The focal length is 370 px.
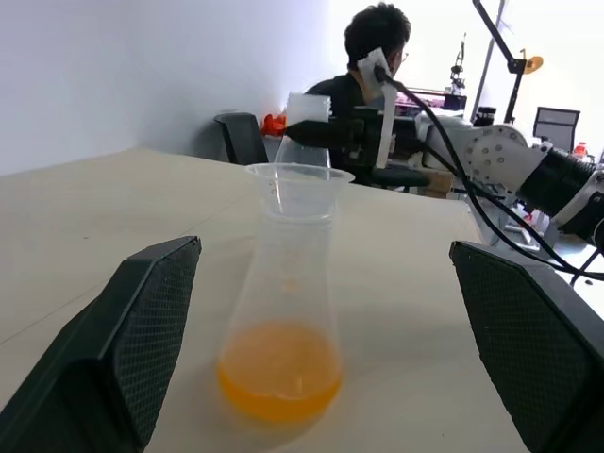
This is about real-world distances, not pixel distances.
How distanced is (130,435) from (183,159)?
33.48 inches

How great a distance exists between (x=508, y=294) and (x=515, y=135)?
0.299 m

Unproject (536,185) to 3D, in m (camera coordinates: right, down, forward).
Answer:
(0.204, -0.038, 0.321)

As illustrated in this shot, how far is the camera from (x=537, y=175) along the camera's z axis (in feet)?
1.045

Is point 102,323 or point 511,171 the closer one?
point 102,323

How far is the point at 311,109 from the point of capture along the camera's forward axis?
1.123 feet

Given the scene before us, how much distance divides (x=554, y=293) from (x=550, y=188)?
30.4cm

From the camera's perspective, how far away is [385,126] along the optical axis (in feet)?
1.067

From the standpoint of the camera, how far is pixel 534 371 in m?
0.065

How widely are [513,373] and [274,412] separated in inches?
7.19

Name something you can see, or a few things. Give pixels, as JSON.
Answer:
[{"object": "person", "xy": [377, 43]}, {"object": "clear funnel", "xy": [293, 192]}]

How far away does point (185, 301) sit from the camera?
3.58 inches

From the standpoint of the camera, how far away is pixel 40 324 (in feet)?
0.954

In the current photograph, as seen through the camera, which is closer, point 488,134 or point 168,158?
point 488,134

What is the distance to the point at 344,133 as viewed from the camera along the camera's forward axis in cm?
33.2

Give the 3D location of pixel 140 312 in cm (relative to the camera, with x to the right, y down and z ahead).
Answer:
(-2.8, 1.5, 6.4)

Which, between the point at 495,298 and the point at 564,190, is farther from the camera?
the point at 564,190

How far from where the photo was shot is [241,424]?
222 mm
